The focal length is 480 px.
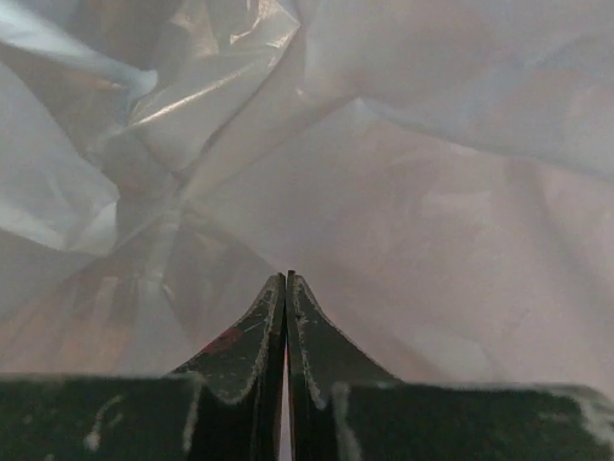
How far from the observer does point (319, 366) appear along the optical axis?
80 mm

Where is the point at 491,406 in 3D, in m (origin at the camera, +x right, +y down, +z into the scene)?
(0.013, 0.012, 0.033)

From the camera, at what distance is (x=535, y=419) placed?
0.107 ft

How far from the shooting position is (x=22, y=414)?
3.2 cm

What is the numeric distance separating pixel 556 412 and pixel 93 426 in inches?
1.23

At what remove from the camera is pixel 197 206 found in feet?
0.785

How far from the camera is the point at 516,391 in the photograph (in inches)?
1.33

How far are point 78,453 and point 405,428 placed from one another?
21 mm

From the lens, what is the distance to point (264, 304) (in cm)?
11.6

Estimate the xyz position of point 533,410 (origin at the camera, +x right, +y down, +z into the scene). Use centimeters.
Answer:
(1.5, 1.2, 3.3)

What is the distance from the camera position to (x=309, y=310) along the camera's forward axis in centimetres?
11.1

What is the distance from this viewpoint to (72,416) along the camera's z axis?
0.032 metres

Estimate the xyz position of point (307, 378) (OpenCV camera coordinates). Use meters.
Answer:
(0.000, 0.023, 0.076)

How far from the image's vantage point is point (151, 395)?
3.3 centimetres
